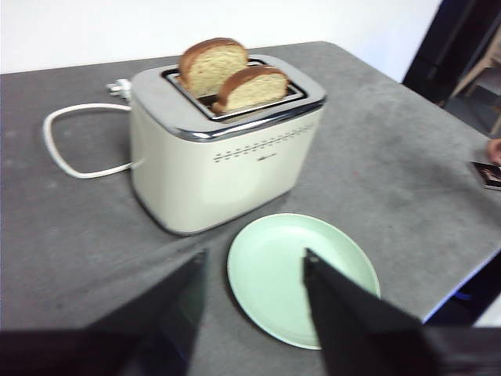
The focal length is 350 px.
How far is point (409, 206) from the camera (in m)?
0.637
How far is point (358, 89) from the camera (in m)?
0.959
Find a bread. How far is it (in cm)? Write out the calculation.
Location: (207, 63)
Edges: (184, 87), (235, 41)
Size in pixels = √((235 − 184)² + (87 − 41)²) = 69 px
True size ≈ 9.0 cm
Distance from the camera = focal length × true size ÷ size in pixels = 350 × 9.0 ÷ 69 = 45.7 cm
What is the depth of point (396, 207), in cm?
62.8
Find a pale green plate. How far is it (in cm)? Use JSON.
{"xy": [267, 251], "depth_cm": 49.4}
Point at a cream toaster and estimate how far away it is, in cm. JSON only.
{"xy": [206, 166], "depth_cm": 39.8}
